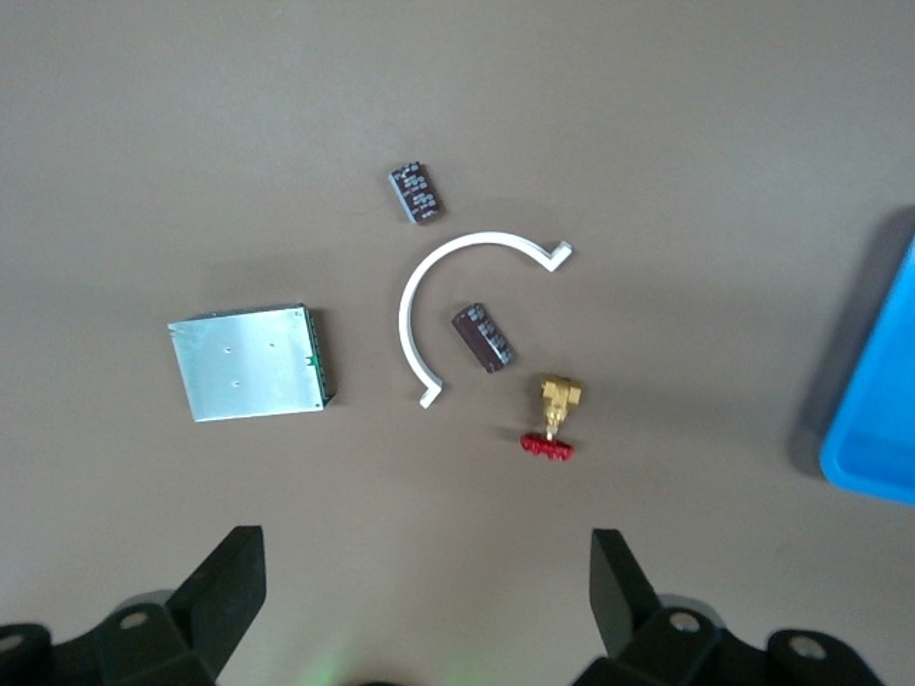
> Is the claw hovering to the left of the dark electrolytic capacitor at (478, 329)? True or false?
True.
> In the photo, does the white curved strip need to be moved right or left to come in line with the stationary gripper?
Left.
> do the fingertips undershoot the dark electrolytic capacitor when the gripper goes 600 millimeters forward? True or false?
False.
